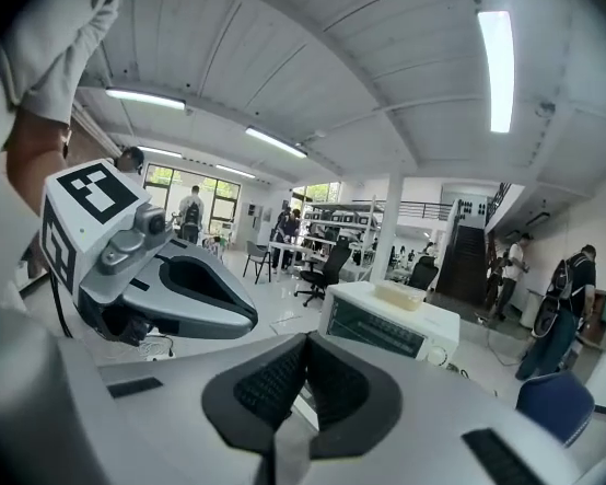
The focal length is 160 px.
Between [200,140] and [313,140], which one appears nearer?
[313,140]

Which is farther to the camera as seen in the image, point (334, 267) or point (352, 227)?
point (352, 227)

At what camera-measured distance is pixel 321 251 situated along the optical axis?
3977 mm

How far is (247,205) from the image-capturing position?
5753 millimetres

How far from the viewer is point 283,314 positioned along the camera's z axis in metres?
2.191

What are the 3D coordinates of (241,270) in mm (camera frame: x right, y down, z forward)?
(-1401, 629, 3628)

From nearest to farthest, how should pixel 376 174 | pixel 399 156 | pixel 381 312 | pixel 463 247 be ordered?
1. pixel 381 312
2. pixel 399 156
3. pixel 376 174
4. pixel 463 247

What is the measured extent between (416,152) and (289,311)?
3377 mm

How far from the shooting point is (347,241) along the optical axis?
9.328ft

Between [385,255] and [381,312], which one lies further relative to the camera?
[385,255]

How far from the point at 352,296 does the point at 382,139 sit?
9.650ft

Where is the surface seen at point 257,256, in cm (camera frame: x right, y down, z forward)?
(-85.9, 26.3, 309.7)

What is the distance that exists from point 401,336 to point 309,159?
3.809 m

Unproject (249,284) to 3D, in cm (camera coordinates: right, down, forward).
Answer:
(-101.4, 78.0, 304.4)

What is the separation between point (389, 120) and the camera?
67.41 inches

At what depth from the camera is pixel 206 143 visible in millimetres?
3683

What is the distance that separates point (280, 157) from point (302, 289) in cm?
327.4

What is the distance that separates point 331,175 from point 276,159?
1557 millimetres

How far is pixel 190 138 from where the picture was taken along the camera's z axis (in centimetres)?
337.3

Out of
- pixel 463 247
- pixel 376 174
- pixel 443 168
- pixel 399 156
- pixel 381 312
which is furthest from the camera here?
pixel 463 247

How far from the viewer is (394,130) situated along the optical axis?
1866 millimetres

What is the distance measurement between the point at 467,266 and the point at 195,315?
6340 mm

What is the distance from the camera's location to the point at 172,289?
0.108 m
